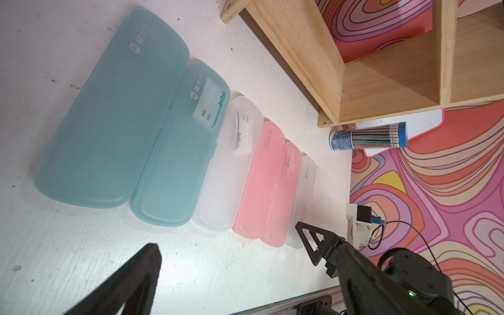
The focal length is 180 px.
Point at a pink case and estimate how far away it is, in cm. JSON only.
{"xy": [249, 226], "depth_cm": 31.6}
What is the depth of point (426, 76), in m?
0.394
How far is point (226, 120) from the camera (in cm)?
29.3
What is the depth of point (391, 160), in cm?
73.6
